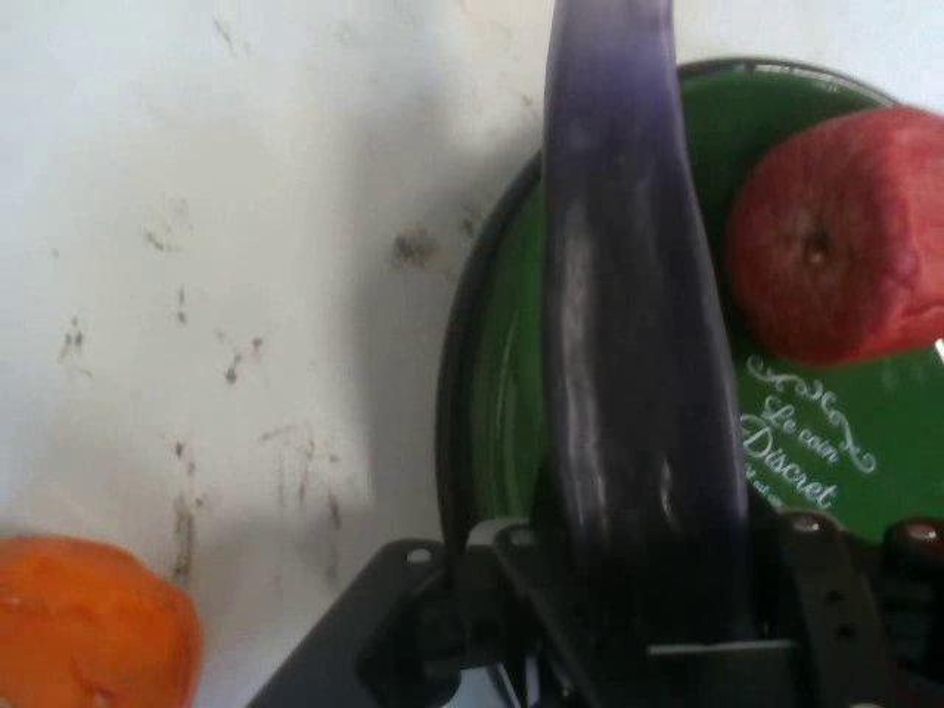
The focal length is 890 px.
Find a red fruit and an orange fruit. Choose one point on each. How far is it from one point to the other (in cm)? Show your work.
Red fruit: at (834, 235), depth ≈ 20.7 cm
Orange fruit: at (89, 627), depth ≈ 15.7 cm
Gap across the image ≈ 16.8 cm
Depth gap = 20.7 - 15.7 = 5.0 cm
Total distance = √(gap across the image² + depth gap²) = √(16.8² + 5.0²) = 17.5 cm
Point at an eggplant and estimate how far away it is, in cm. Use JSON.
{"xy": [633, 369], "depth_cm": 15.7}
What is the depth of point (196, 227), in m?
0.217
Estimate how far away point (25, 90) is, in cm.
20.9
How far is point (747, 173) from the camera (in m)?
0.236
